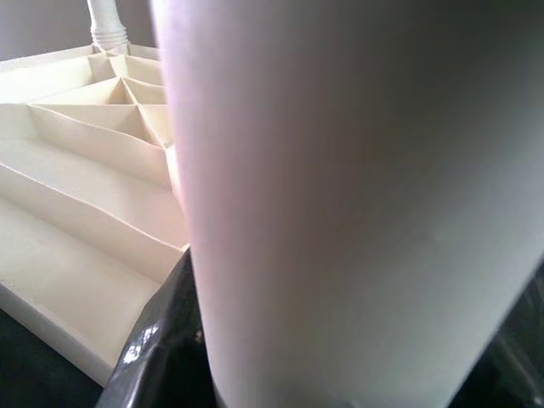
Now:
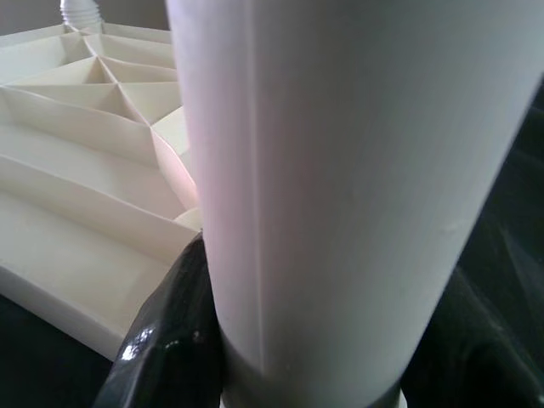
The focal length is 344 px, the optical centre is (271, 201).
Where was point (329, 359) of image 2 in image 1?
out of view
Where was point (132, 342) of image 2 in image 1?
on the gripper
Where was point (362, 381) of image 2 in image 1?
out of view
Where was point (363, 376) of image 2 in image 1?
out of view
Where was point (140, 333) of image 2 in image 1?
on the gripper
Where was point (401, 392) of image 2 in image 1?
out of view
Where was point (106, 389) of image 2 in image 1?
on the gripper
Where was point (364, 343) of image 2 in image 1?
out of view
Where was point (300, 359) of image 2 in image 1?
out of view
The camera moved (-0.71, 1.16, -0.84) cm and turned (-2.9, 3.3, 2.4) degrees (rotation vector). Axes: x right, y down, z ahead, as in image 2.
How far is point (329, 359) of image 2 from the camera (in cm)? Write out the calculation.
Match in image 1: out of view, so can't triangulate
Depth by eye ≈ 5.4 cm
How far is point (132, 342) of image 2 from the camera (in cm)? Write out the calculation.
Match in image 1: it moves with the camera, so can't triangulate
Depth by eye ≈ 5.8 cm
